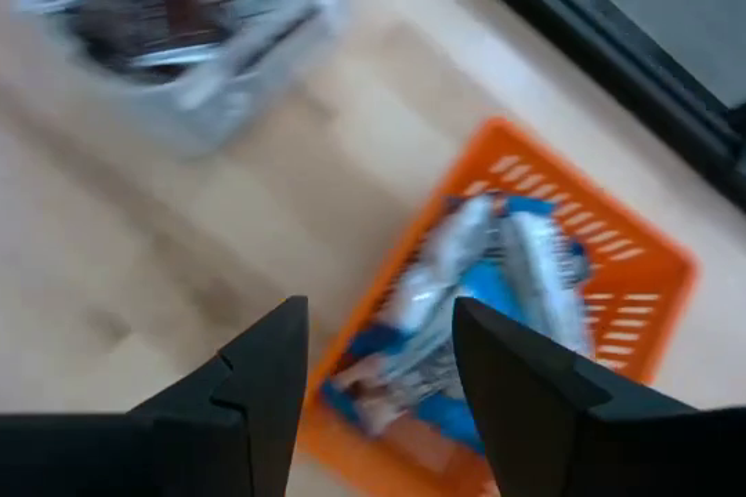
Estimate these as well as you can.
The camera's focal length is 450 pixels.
Operator: Operator check: the orange basket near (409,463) left or right of TCP?
Robot: right
Operator: Identify whether the end effector should move up or down in the wrist image to point at the orange basket.
Robot: down
Operator: Suppose you drive the end effector forward by 36 mm. Would you still come up short of the orange basket? Reply YES or NO.
Robot: YES
